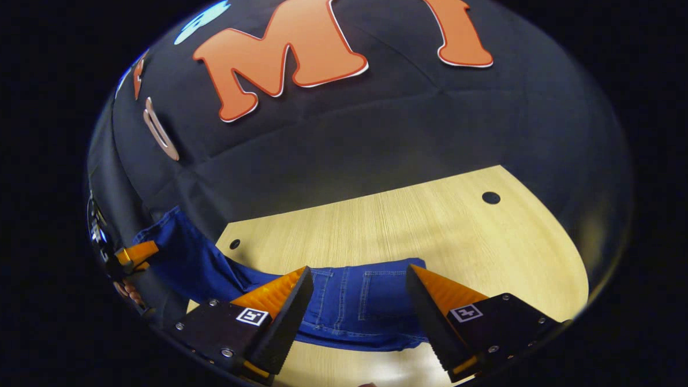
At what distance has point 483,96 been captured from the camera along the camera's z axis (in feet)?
1.004

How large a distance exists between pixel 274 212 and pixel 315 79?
0.518 meters

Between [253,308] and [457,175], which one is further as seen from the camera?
[457,175]

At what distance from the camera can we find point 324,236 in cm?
51.6

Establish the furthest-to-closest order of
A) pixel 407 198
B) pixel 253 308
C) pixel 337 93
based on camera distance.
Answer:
pixel 407 198 → pixel 337 93 → pixel 253 308

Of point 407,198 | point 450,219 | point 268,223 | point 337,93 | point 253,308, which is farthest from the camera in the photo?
point 268,223

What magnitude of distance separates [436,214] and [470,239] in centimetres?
12.8

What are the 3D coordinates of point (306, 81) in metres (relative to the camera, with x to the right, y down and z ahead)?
(-0.080, -0.253, 0.303)

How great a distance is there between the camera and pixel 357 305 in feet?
0.989

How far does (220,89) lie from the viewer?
0.943ft

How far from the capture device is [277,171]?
0.492 metres

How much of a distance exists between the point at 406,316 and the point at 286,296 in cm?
27.3

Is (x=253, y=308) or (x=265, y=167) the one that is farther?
(x=265, y=167)

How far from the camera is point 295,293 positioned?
10.5cm

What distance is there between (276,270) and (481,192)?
656 mm

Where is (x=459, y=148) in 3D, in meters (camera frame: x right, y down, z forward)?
(0.330, -0.149, 0.443)

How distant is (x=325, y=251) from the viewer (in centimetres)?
46.6

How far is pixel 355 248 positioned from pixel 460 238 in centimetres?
26.0

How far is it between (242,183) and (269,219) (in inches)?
8.24

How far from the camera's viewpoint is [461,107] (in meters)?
0.342

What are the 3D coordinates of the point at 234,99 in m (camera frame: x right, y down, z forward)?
(-0.253, -0.241, 0.314)

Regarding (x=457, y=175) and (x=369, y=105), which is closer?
(x=369, y=105)

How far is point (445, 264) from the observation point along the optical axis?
1.058 ft
